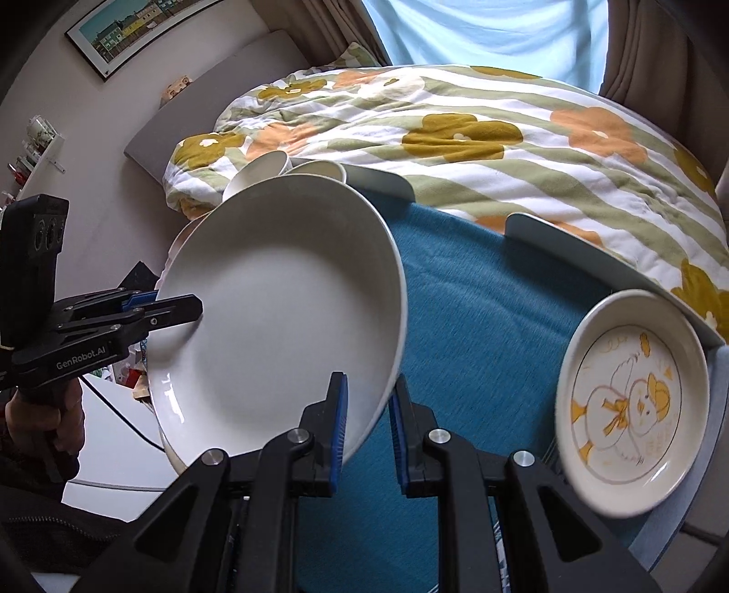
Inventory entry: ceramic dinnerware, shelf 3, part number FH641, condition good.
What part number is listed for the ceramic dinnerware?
FH641
Between the spot at pixel (229,314) and the spot at pixel (294,370), which is further from where the shot was taken?
the spot at pixel (229,314)
camera to the teal mat seen at (492,318) distance pls
0.21 m
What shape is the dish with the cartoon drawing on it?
It's round.
Which would the camera see as farther away: the spot at pixel (134,279) or the spot at pixel (300,280)?
the spot at pixel (134,279)
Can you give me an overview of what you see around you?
I see a white plate held up by grippers above a table with a blue cloth, and another dish with a cartoon design sits off to the right. Behind the table is a bed with striped, flowery bedding, next to a window with curtains. A hand is holding the gripper on the left, and a framed picture hangs on the wall.
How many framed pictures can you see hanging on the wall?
I can see one framed picture on the wall.
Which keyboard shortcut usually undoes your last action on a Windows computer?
Ctrl+Z
